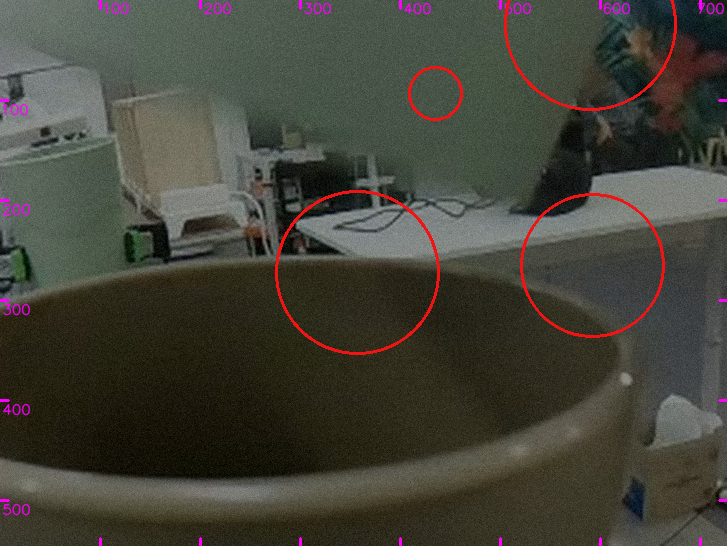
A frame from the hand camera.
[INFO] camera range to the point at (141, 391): 12 centimeters
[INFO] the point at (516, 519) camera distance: 7 centimeters
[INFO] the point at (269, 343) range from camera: 12 centimeters
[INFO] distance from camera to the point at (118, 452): 12 centimeters
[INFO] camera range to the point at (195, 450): 12 centimeters
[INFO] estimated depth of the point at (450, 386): 12 centimeters
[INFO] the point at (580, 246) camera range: 191 centimeters
